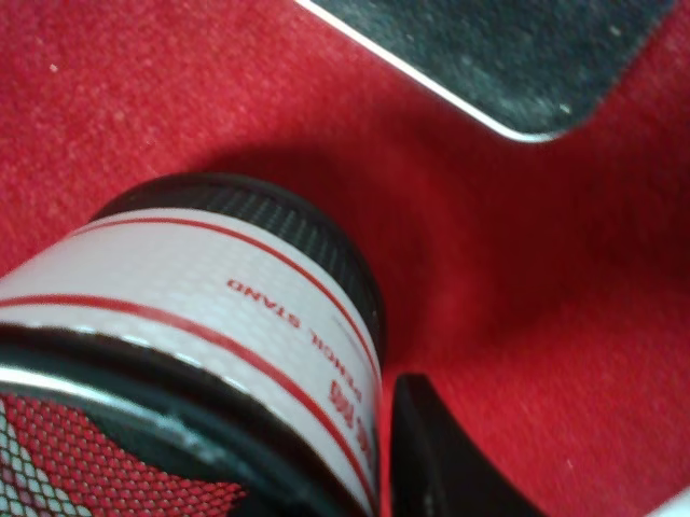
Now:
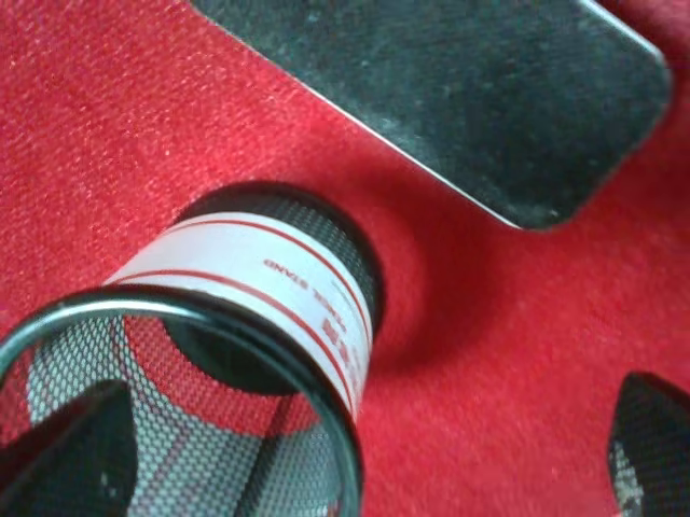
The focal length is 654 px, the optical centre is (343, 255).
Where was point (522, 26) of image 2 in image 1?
out of view
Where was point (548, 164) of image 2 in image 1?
[554, 35]
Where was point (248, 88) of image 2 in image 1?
out of view
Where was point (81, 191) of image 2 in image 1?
out of view
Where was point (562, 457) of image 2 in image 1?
[573, 437]
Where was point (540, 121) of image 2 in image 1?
out of view
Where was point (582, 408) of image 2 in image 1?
[597, 376]
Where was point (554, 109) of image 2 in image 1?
out of view
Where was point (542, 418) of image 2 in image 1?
[548, 391]
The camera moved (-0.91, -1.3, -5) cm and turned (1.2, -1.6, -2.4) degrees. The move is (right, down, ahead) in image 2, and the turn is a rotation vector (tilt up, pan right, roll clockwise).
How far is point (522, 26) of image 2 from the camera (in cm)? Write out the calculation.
In image 1: out of view, so can't triangulate
Depth by eye ≈ 16.3 cm
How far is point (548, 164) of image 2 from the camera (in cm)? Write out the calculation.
In image 1: (554, 35)
Lens distortion: small
With the camera's turn undone = (554, 35) rotated by (-1.2, 1.6, 2.4) degrees = (582, 58)
Shift in y = 58 − 164 = -106 px
Pixels from centre = 58 − 255 = -197 px
Depth = (focal length × move down − pixels from centre × move ahead) ÷ shift = (654 × (-1.3) − (-197) × (-5)) ÷ (-106) = (-850.2 − 985) ÷ (-106) = -1835.2 ÷ (-106) = 17.3 cm
